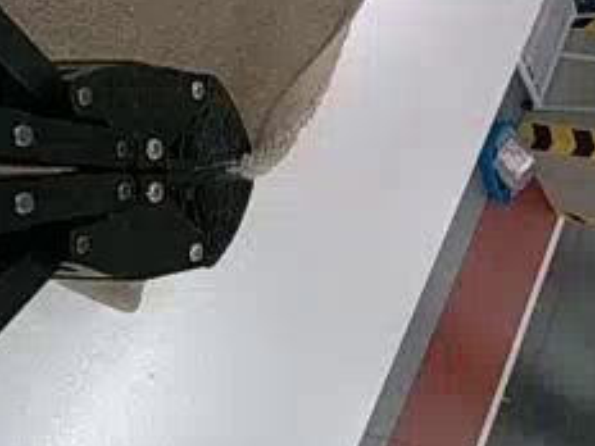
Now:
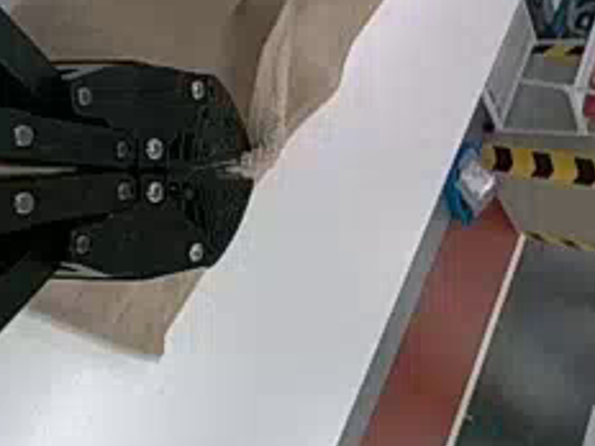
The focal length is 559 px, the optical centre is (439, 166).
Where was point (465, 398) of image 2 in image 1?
[503, 378]
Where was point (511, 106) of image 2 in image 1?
[551, 81]
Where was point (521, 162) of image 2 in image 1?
[561, 140]
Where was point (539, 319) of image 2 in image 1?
[579, 302]
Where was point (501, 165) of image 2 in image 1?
[540, 143]
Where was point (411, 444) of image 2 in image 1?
[448, 425]
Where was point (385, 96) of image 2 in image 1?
[416, 44]
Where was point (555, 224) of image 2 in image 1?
out of view
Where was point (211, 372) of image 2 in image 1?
[216, 352]
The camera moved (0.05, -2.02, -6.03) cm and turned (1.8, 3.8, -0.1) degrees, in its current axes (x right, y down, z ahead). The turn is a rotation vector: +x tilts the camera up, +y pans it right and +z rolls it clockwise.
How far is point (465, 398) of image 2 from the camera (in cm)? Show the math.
Match in image 1: (503, 378)
Lens distortion: small
Without the rotation = (503, 378) rotated by (-1.8, -3.8, 0.1) degrees = (466, 397)
Parallax in x = 466 − 465 = 1 px, too small to triangulate
Depth by eye ≈ 289.0 cm
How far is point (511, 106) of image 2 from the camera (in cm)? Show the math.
Match in image 1: (551, 81)
Lens distortion: small
Without the rotation = (551, 81) rotated by (-1.8, -3.8, 0.1) degrees = (513, 100)
Parallax in y = 100 − 106 = -6 px, too small to triangulate
Depth by eye ≈ 263.5 cm
